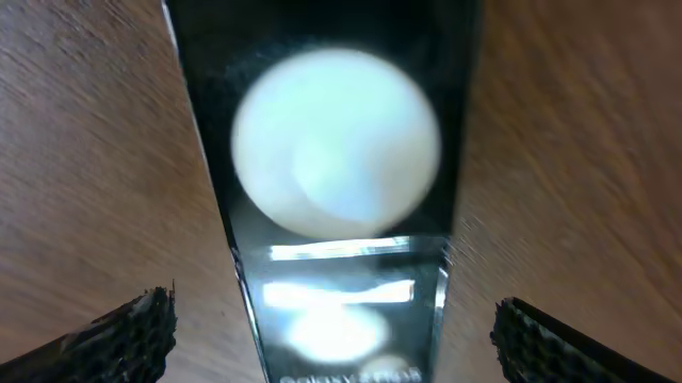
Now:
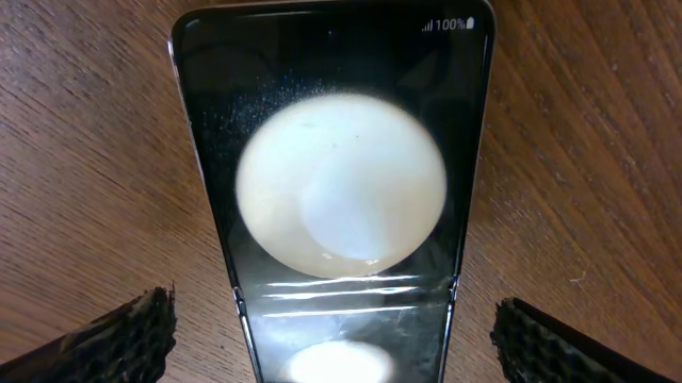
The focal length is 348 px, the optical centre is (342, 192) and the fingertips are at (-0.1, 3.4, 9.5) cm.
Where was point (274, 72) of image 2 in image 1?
[268, 28]
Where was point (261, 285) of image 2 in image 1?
[258, 247]
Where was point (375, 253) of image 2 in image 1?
[370, 215]
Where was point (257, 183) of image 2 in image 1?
[252, 142]
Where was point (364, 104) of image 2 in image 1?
[355, 61]
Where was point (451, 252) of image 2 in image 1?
[442, 213]
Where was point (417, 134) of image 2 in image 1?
[408, 90]
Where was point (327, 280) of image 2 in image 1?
[323, 242]
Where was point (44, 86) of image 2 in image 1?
[39, 46]
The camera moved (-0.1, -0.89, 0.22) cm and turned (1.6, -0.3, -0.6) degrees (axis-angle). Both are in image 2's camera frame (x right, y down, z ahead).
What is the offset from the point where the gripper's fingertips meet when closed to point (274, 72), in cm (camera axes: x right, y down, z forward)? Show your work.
Same point in image 1: (268, 28)
Lens distortion: small
With the camera's turn undone = (268, 28) rotated by (-1.6, 0.3, 0.6) degrees = (272, 39)
Parallax in y = 39 - 72 = -33 px
Pixels from centre = 39 - 192 = -153 px
Depth = (focal length * move down - pixels from centre * move ahead) / parallax = (348 * (-0.89) - (-153) * 0.22) / (-33) = (-309.72 - (-33.66)) / (-33) = -276.06 / (-33) = 8.4 cm
Right of the camera = (x - centre x) * depth / focal length = (274 - 342) * 8.4 / 348 = -1.6 cm
Down from the camera = (y - centre y) * depth / focal length = (72 - 192) * 8.4 / 348 = -2.9 cm
From the fingertips = (right, down, depth) - fingertips = (-1.6, -2.9, 8.4) - (-0.1, 3.4, 9.5) = (-1.5, -6.3, -1.1) cm
Between the fingers? no
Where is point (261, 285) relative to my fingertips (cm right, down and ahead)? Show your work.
Same point in image 1: (258, 247)
Lens distortion: small
With the camera's turn undone = (258, 247) rotated by (-1.6, 0.3, 0.6) degrees = (259, 256)
Parallax in y = 256 - 285 = -29 px
Pixels from centre = 256 - 192 = 64 px
Depth = (focal length * move down - pixels from centre * move ahead) / parallax = (348 * (-0.89) - 64 * 0.22) / (-29) = (-309.72 - 14.08) / (-29) = -323.8 / (-29) = 11.2 cm
Right of the camera = (x - centre x) * depth / focal length = (261 - 342) * 11.2 / 348 = -2.6 cm
Down from the camera = (y - centre y) * depth / focal length = (285 - 192) * 11.2 / 348 = 3.0 cm
From the fingertips = (right, down, depth) - fingertips = (-2.6, 3.0, 11.2) - (-0.1, 3.4, 9.5) = (-2.5, -0.4, 1.7) cm
Between the fingers? no
